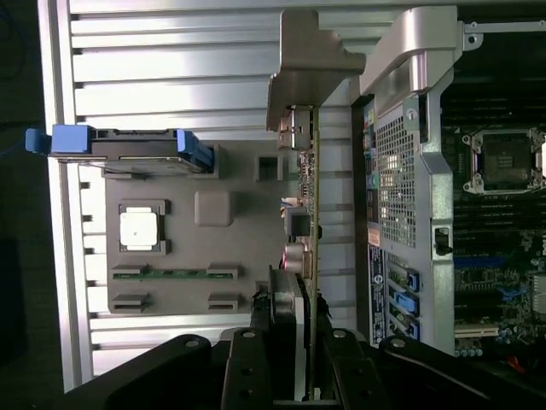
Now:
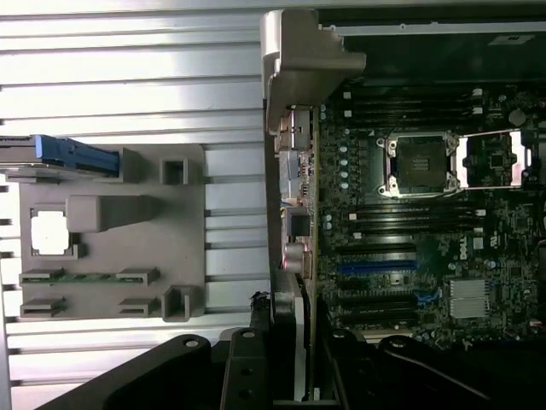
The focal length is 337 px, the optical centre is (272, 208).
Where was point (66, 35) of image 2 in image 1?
[152, 32]
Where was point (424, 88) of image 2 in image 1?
[510, 86]
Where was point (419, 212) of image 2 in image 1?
[503, 208]
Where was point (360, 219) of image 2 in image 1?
hidden
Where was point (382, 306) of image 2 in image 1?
[466, 301]
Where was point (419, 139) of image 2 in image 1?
[504, 136]
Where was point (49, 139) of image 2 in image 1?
[188, 133]
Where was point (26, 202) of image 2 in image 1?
[112, 198]
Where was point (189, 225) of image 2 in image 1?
[273, 221]
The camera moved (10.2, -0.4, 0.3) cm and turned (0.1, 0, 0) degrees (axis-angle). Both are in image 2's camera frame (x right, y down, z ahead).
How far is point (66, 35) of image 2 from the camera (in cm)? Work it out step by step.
Match in image 1: (152, 32)
Lens distortion: small
With the camera's turn undone = (152, 32) rotated by (-0.1, 0, 0) degrees = (152, 33)
Shift in x = 152 - 66 = 86 px
Pixels from centre = 152 - 272 = -120 px
Depth = (focal length * move right - pixels from centre * move ahead) / shift = (337 * 10.2 - (-120) * 0.3) / 86 = (3437.4 - (-36)) / 86 = 3473.4 / 86 = 40.4 cm
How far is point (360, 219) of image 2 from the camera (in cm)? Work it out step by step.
Match in image 1: hidden, so can't triangulate
Depth by eye: about 38.6 cm
